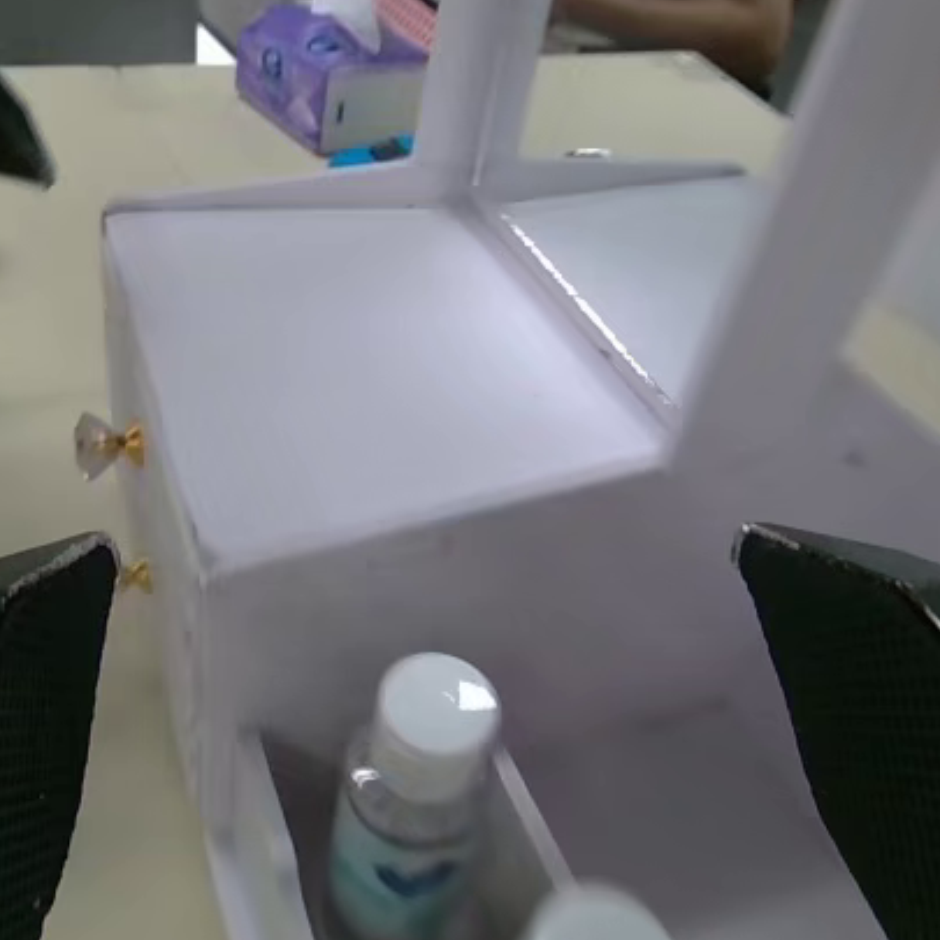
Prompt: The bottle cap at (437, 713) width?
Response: Approximately 2.3cm

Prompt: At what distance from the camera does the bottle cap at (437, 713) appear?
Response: Approximately 17.5cm

